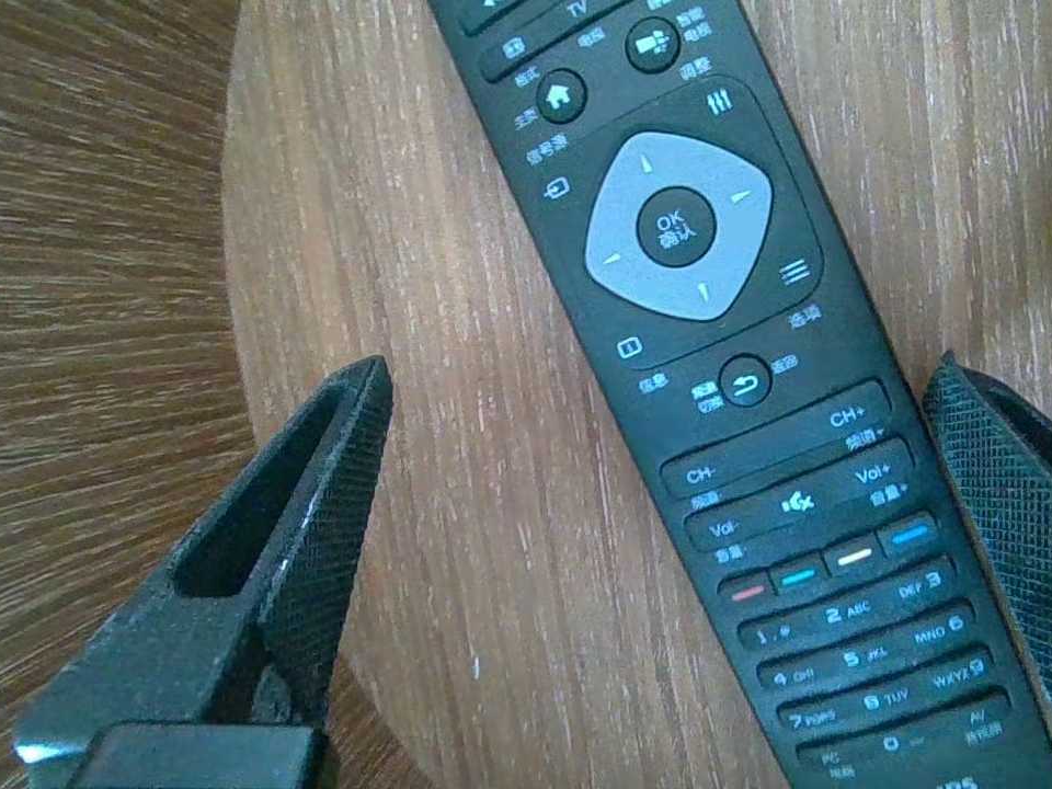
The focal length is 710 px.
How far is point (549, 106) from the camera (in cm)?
12.5
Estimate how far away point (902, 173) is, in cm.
12.8
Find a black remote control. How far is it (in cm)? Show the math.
Location: (621, 89)
Edges: (628, 444), (883, 331)
Span in the image = √((883 - 628)² + (444 - 331)²) = 279 px
Actual span ≈ 4.9 cm
Distance from the camera = focal length · actual span / span in the image = 710 · 4.9 / 279 = 12.5 cm
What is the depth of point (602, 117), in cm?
12.4
